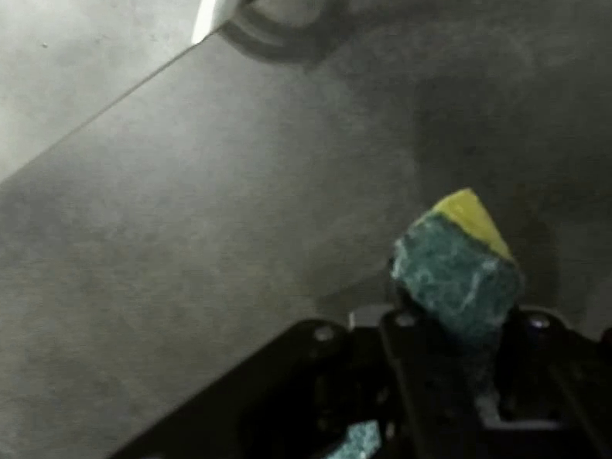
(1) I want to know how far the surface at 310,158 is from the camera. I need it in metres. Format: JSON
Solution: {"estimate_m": 0.195}
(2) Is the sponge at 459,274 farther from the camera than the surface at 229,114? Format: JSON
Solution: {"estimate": false}
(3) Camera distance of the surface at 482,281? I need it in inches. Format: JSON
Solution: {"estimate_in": 5.2}
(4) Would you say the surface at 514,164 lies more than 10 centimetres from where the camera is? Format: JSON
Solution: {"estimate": true}
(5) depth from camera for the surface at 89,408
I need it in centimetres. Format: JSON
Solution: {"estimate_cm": 26.3}
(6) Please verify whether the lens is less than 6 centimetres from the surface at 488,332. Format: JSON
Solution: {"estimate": false}
